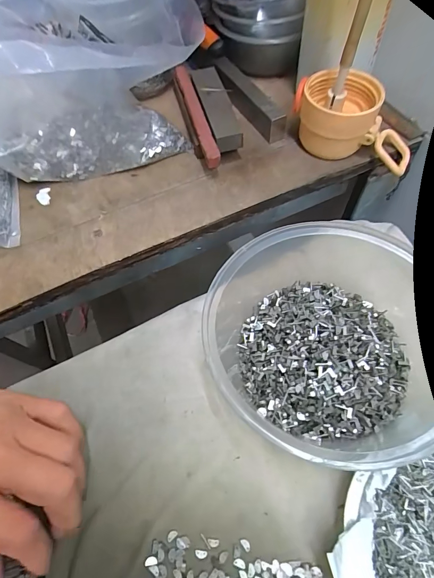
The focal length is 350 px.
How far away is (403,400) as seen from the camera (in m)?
0.207

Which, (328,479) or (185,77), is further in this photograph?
(185,77)

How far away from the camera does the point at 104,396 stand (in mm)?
246

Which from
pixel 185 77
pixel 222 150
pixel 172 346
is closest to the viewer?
pixel 172 346

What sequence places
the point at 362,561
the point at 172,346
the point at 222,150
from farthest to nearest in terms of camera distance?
the point at 222,150 → the point at 172,346 → the point at 362,561

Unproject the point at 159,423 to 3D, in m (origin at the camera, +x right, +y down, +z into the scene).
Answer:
(-0.039, 0.091, 0.234)

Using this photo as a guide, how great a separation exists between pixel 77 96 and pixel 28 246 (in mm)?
156

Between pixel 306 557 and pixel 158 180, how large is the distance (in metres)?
0.295

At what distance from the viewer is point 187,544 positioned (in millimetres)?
199

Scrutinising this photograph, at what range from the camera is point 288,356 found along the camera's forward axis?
0.731ft

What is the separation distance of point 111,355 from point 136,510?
0.352 feet

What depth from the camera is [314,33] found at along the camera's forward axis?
0.302m

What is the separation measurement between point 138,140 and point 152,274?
12.6cm

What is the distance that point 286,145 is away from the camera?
12.94 inches

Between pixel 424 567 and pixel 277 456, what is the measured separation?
91mm

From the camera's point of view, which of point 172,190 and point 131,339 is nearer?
point 131,339

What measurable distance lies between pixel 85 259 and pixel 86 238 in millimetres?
22

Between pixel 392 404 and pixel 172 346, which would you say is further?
pixel 172 346

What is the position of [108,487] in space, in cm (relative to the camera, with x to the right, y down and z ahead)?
(-6.7, 12.3, 21.5)

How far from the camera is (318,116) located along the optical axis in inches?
11.13

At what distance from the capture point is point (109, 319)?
1.150 ft

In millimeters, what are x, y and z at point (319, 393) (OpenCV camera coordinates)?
(62, 64, 211)

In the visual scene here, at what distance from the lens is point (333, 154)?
1.005 feet
